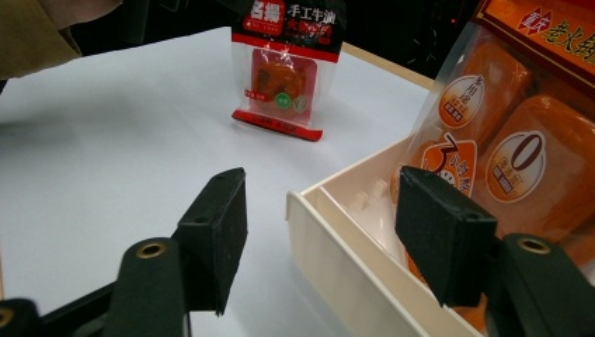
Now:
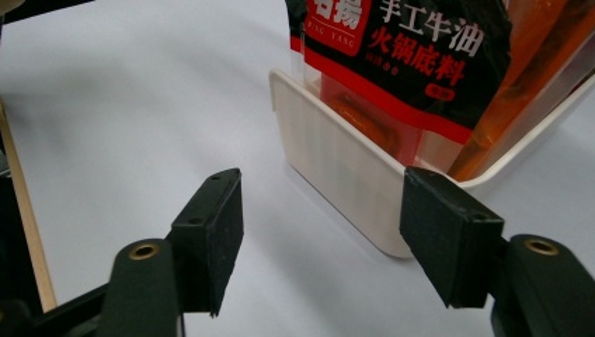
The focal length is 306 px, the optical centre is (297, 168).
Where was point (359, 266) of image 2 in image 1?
out of view
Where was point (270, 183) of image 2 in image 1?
[273, 286]
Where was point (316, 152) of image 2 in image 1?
[331, 275]
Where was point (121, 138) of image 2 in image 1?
[115, 217]
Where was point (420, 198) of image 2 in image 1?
on the gripper
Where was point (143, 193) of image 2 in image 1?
hidden
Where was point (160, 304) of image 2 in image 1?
on the gripper
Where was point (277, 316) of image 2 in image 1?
out of view
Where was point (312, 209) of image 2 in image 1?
[319, 324]
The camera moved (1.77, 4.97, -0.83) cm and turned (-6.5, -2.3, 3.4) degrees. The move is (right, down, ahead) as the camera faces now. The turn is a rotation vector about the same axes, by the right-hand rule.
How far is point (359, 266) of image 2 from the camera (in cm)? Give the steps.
Same point in image 1: out of view, so can't triangulate
Depth by eye: about 19.1 cm
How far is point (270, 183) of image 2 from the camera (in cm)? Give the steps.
Same point in image 1: (273, 286)
Lens distortion: small
With the camera's turn undone = (273, 286) rotated by (6.5, 2.3, -3.4) degrees = (292, 248)
Parallax in y = 248 - 183 = 65 px
Pixels from centre = 248 - 168 = 80 px
Depth = (focal length * move down - pixels from centre * move ahead) / parallax = (306 * 4.97 - 80 * (-0.83)) / 65 = (1520.82 - (-66.4)) / 65 = 1587.22 / 65 = 24.4 cm
